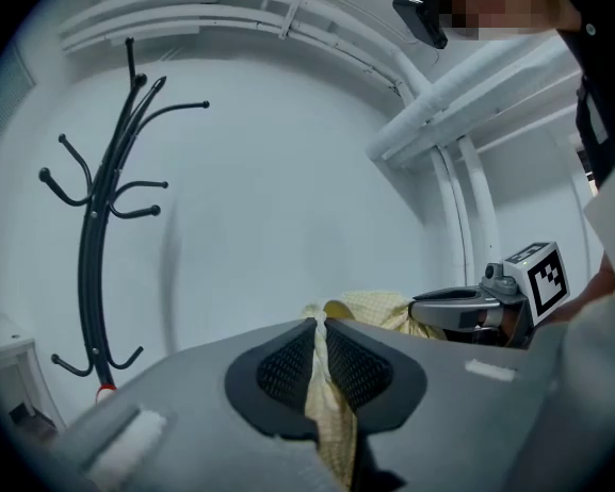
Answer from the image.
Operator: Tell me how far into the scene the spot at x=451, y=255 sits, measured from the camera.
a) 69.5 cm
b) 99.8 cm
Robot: a)
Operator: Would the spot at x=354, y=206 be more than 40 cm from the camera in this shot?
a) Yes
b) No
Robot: a)
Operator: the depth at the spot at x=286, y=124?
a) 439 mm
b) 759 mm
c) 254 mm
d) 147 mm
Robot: b)
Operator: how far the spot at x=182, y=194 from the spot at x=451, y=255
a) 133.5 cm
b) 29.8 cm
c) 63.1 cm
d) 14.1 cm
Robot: a)
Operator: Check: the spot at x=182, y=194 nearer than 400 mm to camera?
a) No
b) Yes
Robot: a)
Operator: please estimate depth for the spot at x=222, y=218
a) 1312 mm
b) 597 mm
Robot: b)
